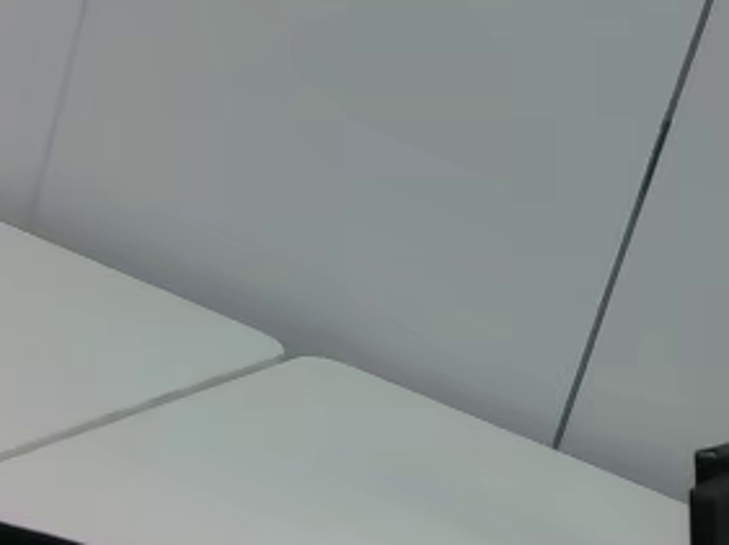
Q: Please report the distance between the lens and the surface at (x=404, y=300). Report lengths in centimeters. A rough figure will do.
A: about 94cm
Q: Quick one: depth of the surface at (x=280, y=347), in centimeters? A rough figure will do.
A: about 93cm
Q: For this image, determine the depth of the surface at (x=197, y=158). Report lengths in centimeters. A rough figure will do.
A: about 97cm
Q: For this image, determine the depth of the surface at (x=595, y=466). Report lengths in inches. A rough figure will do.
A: about 36in
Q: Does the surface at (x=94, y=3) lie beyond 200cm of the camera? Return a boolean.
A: false
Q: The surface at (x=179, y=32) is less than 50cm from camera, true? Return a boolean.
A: false
